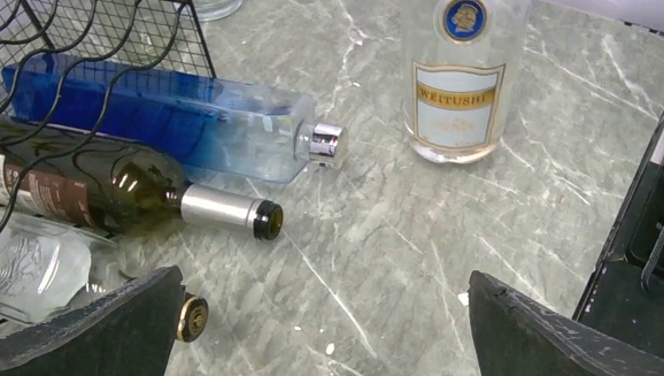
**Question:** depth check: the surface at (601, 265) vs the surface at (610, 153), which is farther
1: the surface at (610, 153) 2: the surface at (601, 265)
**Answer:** 1

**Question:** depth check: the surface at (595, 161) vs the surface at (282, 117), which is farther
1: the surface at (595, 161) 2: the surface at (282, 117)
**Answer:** 1

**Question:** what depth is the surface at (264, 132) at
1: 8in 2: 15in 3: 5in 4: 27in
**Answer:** 2

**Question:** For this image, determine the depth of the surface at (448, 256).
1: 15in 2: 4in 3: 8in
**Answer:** 1

